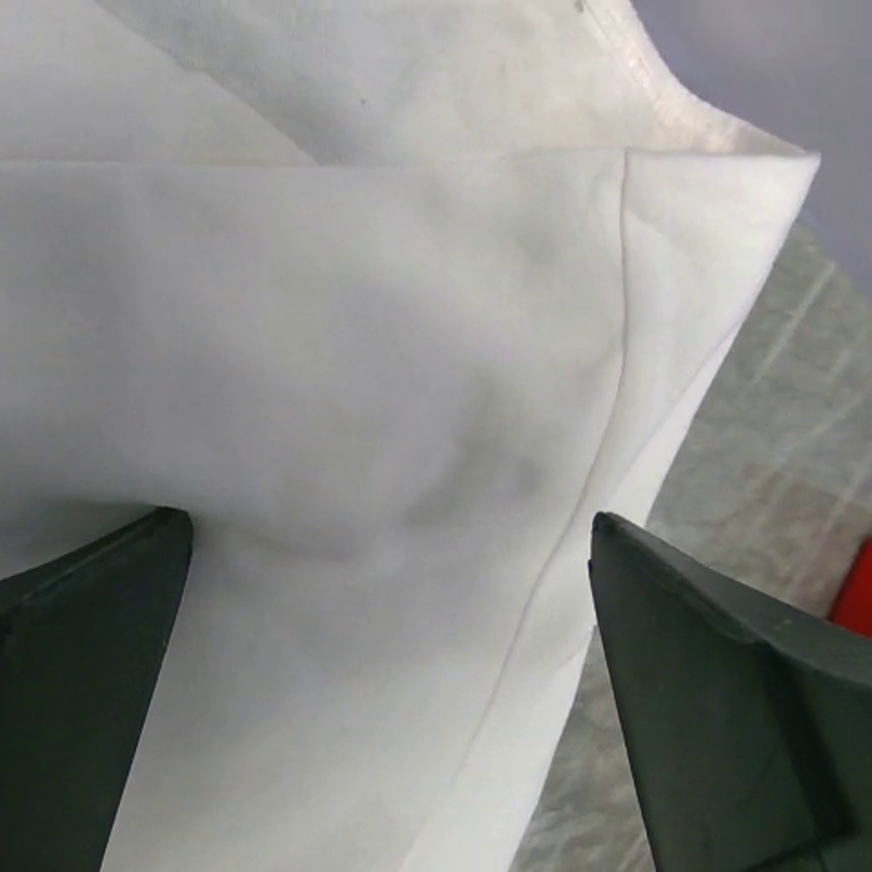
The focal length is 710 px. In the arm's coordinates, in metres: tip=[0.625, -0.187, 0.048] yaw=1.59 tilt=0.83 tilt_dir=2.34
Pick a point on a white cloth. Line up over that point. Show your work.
White cloth: pixel (396, 362)
Going straight down, the gripper lands at: (335, 495)
Offset right in the picture: about 0.018 m
Offset up in the picture: about 0.029 m
Picture right, in the arm's axes = (cos(yaw), sin(yaw)) = (cos(1.59), sin(1.59)) = (-0.019, 1.000)
Picture up, in the arm's axes = (-sin(yaw), cos(yaw)) = (-1.000, -0.019)
Move = offset right * picture right + offset up * picture up = 0.018 * (-0.019, 1.000) + 0.029 * (-1.000, -0.019) = (-0.029, 0.017) m
New position = tip + move = (0.625, -0.187) + (-0.029, 0.017) = (0.596, -0.170) m
Length of the move = sqrt((-0.029)^2 + 0.017^2) = 0.034 m
Already lined up (within 0.02 m)? 0.034 >= 0.02, so no
